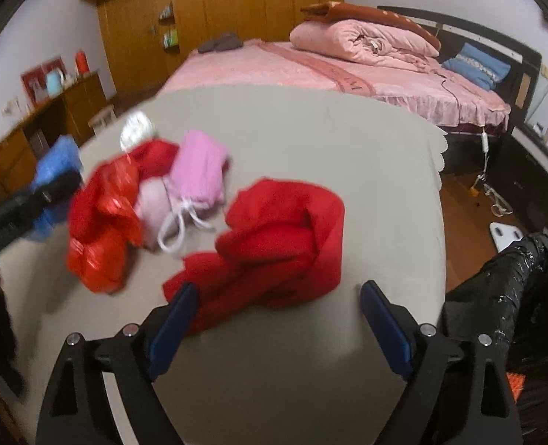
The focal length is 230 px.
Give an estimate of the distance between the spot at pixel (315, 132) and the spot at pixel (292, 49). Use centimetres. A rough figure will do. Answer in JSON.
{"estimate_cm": 134}
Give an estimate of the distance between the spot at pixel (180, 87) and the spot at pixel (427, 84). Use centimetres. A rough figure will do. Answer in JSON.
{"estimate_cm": 100}
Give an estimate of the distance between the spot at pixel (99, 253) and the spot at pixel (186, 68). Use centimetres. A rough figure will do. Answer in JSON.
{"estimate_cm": 123}
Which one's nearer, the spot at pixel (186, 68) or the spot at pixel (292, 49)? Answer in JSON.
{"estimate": "spot at pixel (186, 68)"}
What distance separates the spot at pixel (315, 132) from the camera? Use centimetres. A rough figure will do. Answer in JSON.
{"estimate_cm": 24}
